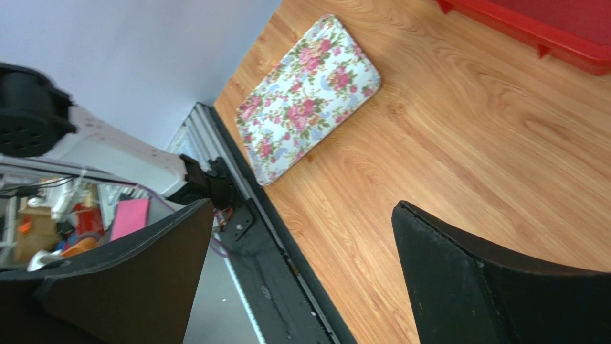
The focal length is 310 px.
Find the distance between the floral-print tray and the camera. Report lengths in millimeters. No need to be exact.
roughly 567 millimeters
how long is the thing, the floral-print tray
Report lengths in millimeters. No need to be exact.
roughly 301 millimeters
